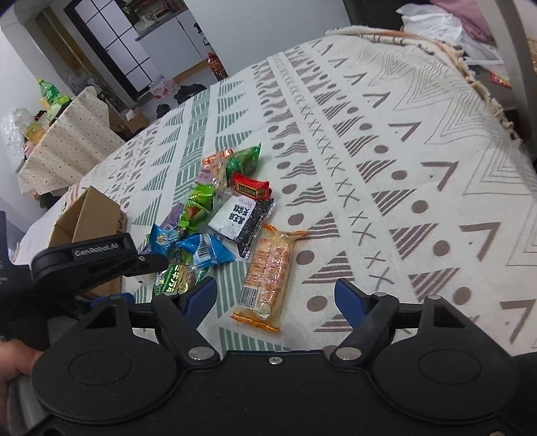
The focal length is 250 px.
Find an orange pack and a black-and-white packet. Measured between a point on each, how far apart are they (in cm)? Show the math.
Orange pack: at (269, 275), depth ~ 21.3 cm
Black-and-white packet: at (242, 218), depth ~ 25.4 cm
Offset in the image plane ~ 5.7 cm
Depth offset = 25.4 - 21.3 = 4.1 cm
Total distance = sqrt(offset in the image plane**2 + depth offset**2) = sqrt(5.7**2 + 4.1**2) = 7.0 cm
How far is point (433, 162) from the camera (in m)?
0.22
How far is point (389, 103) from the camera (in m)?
0.29
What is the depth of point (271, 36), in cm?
120.2
